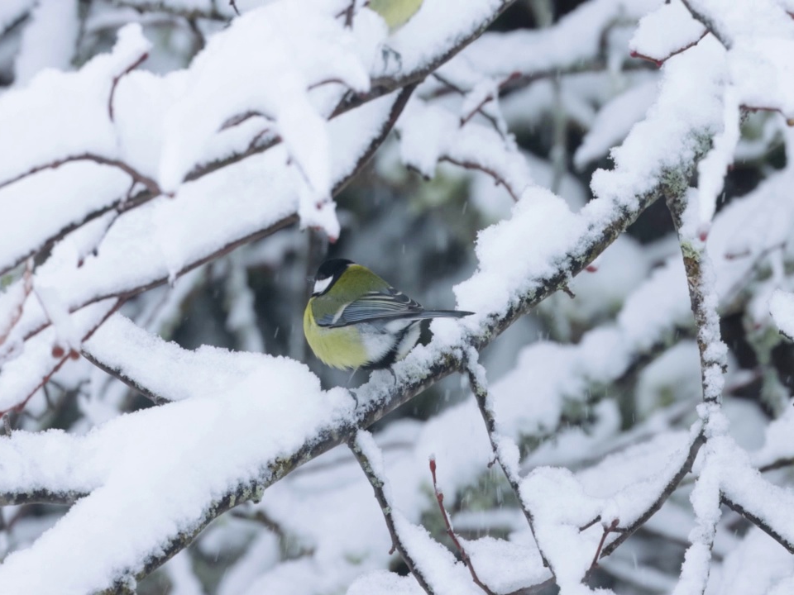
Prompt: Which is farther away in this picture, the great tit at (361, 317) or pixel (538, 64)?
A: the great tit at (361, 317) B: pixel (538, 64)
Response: B

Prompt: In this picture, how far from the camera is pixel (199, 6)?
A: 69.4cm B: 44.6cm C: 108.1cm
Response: C

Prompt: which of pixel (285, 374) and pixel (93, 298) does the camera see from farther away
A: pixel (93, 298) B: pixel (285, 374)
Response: B

